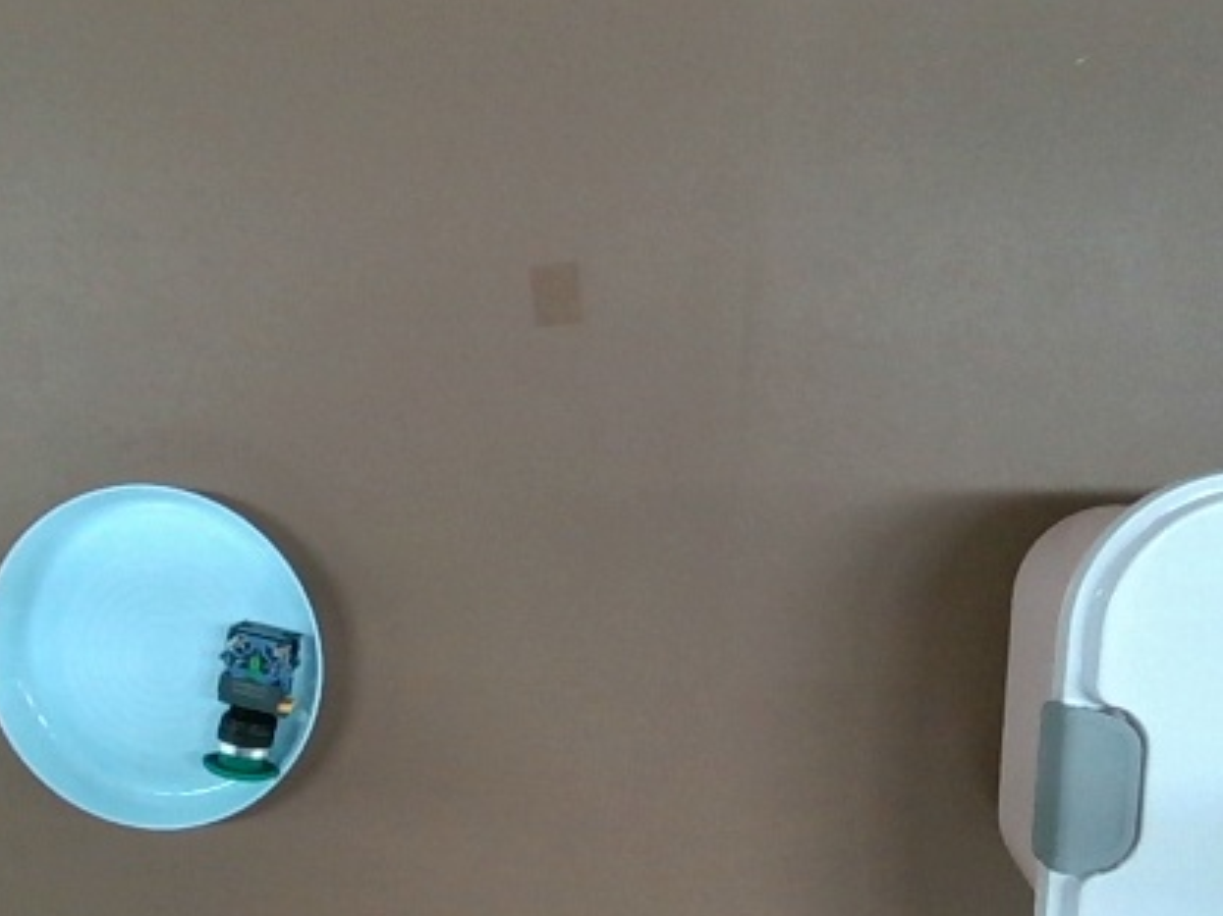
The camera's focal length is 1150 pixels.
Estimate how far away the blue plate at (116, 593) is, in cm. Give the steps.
Real span ~ 18.1 cm
Edge pixels: (153, 487), (153, 829)
Apparent span = 829 - 487 = 342 px
Distance = focal length * real span / apparent span = 1150 * 18.1 / 342 = 60.9 cm
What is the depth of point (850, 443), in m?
0.556
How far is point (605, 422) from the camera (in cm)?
56.6
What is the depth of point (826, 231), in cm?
54.1
